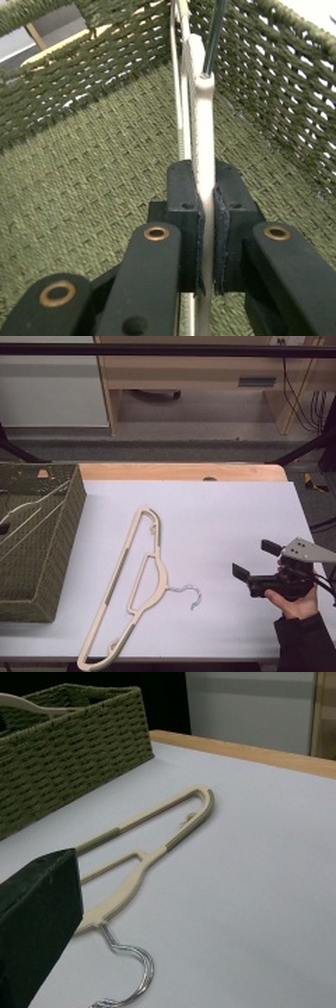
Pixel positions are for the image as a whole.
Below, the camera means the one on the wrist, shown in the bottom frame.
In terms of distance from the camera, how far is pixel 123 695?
1.603ft

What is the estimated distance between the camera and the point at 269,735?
153.8cm

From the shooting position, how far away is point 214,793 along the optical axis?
0.431 meters

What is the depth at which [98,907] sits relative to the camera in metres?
0.296

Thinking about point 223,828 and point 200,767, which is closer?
point 223,828

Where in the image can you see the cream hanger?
(150, 814)

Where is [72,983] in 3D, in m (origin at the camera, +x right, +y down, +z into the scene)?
(-0.075, 0.113, 0.246)

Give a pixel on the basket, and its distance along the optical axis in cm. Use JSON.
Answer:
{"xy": [27, 770], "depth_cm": 42.9}

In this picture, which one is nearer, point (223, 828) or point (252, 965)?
point (252, 965)

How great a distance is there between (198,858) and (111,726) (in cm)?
28.5

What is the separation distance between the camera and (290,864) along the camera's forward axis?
295mm

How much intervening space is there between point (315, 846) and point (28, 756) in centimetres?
37.9

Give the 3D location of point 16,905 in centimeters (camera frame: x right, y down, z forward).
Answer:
(-3.2, 1.4, 6.7)

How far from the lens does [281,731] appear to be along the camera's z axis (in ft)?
4.850

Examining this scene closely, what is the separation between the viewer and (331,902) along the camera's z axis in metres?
0.251

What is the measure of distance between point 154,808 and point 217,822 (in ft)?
0.305

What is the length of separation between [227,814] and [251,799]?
4.4cm

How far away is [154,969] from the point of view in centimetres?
24.0

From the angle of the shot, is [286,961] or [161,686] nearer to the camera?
[286,961]
